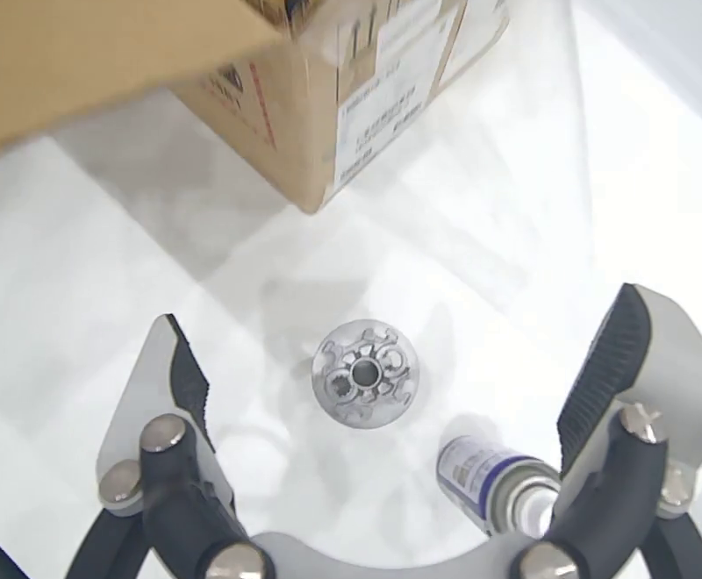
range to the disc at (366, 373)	22.3 cm.
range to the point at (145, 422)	9.5 cm.
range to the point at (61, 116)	10.9 cm.
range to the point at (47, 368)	27.6 cm.
